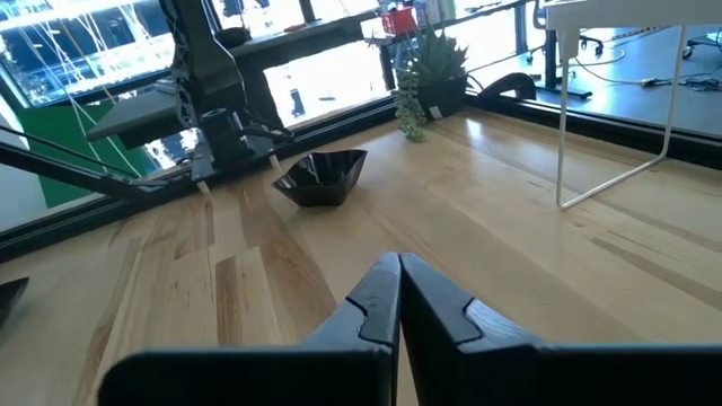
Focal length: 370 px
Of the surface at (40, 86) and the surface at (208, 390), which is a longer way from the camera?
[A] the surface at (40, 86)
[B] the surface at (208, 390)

A

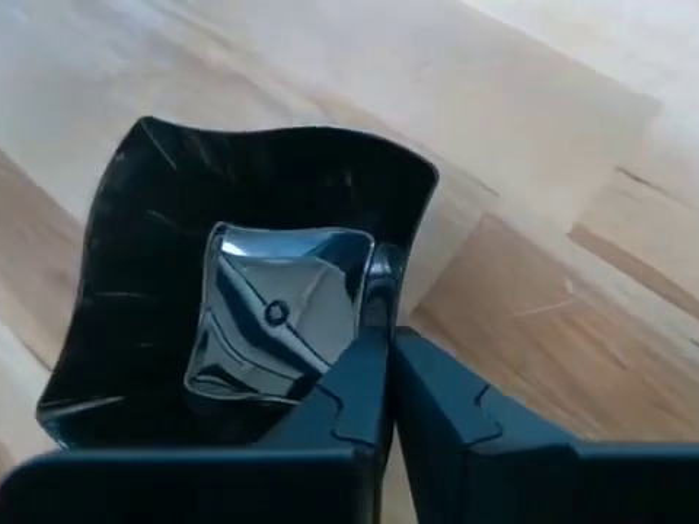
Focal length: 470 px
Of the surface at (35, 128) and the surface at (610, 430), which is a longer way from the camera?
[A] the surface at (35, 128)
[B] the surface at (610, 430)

A

